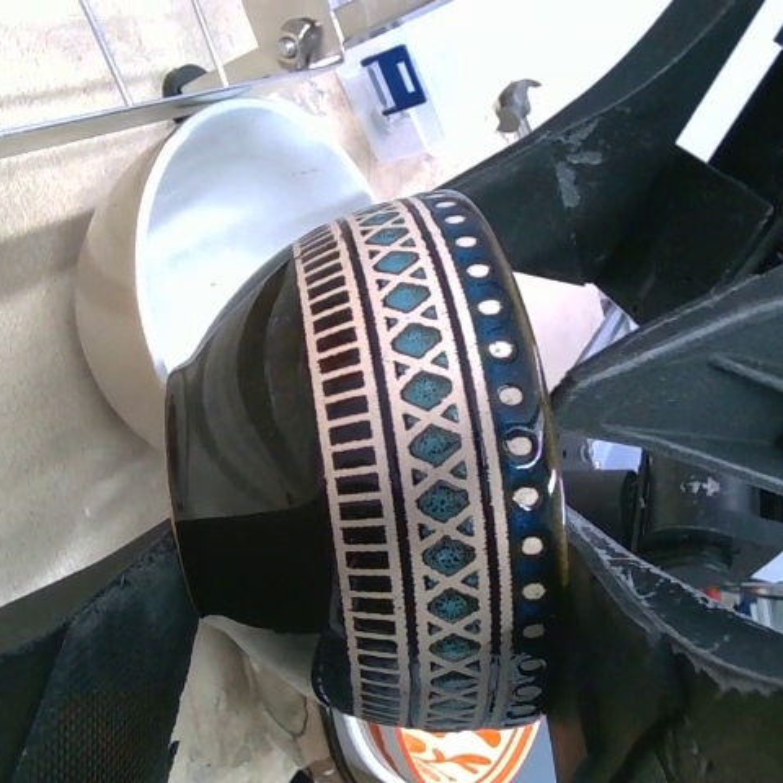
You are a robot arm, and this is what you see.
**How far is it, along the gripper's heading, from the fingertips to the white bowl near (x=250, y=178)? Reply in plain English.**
12.6 cm.

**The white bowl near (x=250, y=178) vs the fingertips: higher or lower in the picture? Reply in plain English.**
The white bowl near (x=250, y=178) is higher in the picture.

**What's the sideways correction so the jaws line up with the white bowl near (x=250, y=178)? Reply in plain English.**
I'd say 4.7 cm left.

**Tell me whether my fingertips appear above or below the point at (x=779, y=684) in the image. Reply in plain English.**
In the image, the fingertips are above the point at (x=779, y=684).

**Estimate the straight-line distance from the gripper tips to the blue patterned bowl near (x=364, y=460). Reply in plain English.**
approx 5.1 cm

